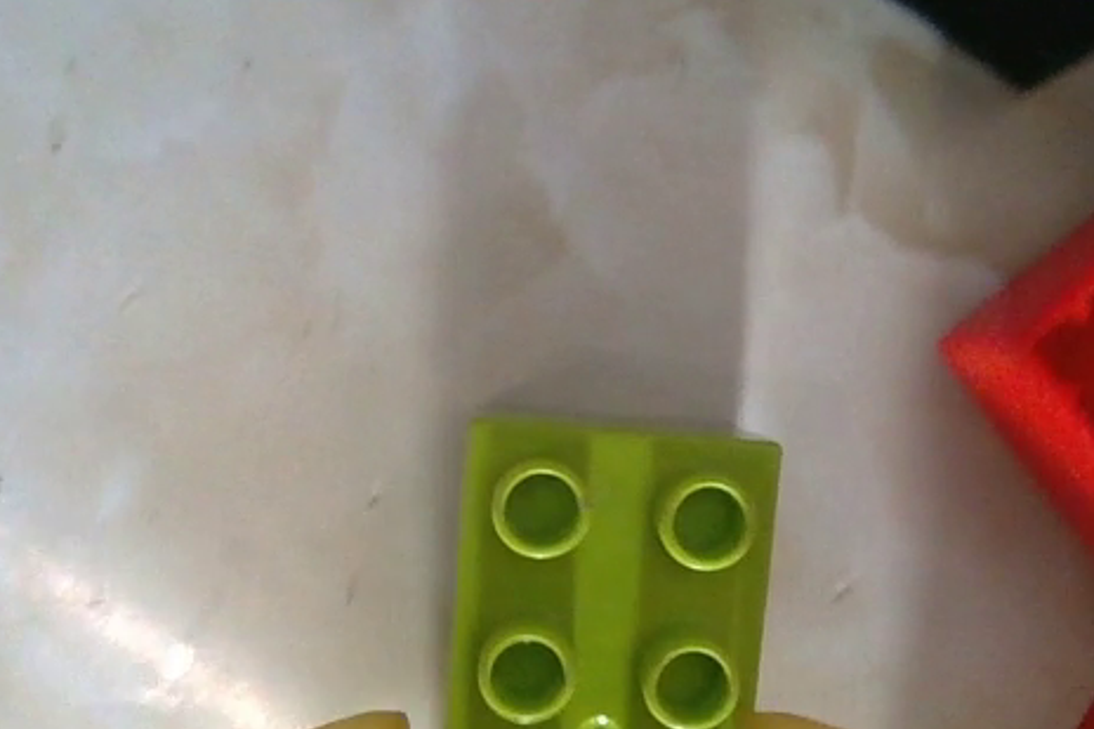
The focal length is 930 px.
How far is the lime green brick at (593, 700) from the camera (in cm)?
9.6
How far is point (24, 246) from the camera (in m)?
0.11
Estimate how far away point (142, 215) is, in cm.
10.9
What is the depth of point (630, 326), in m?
0.11
